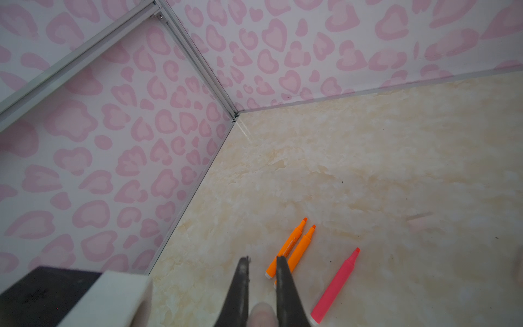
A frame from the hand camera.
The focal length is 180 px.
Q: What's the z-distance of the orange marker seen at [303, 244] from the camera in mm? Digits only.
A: 330
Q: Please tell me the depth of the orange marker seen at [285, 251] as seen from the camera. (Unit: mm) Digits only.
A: 338
